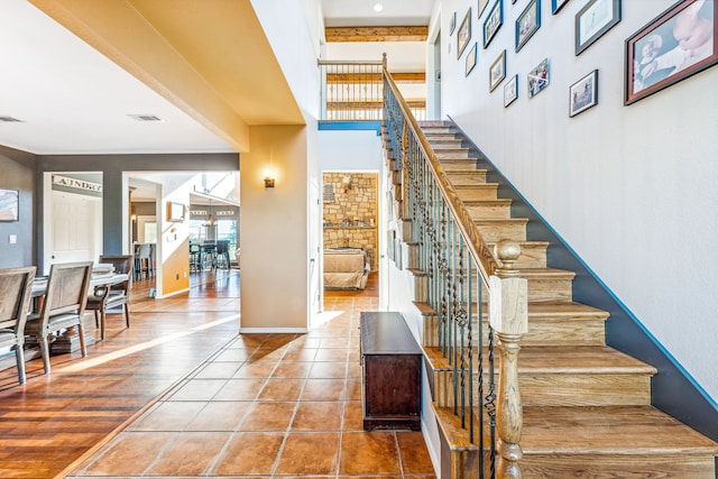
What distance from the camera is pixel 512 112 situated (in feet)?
10.4

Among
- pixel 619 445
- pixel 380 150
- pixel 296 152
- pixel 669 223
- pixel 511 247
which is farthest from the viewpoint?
pixel 380 150

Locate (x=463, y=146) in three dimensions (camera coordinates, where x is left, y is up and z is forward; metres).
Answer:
(-1.29, 1.14, 4.29)

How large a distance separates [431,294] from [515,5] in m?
2.84

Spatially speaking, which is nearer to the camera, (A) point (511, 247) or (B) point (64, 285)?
(A) point (511, 247)

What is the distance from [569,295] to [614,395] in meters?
0.72

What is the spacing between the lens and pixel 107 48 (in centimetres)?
208

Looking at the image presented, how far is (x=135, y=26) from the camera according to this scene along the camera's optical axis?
2197 mm

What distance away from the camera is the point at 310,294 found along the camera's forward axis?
4559mm

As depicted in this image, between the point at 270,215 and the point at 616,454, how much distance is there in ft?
12.8

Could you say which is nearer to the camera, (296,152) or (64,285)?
(64,285)

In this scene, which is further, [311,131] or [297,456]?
[311,131]

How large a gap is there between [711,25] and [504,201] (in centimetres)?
171

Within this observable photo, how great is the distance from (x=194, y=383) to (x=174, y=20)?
270 centimetres

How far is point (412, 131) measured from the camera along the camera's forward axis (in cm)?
238

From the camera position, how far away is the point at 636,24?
180 centimetres

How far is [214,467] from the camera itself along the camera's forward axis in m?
1.90

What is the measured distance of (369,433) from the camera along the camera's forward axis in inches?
87.4

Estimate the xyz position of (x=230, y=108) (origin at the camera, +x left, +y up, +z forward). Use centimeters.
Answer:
(140, 143, 380)

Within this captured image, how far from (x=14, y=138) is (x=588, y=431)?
6745 mm

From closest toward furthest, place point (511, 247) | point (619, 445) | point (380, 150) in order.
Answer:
point (511, 247) < point (619, 445) < point (380, 150)

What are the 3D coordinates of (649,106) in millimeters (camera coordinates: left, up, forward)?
(-1424, 656, 1717)

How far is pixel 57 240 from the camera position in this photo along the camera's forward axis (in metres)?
6.55
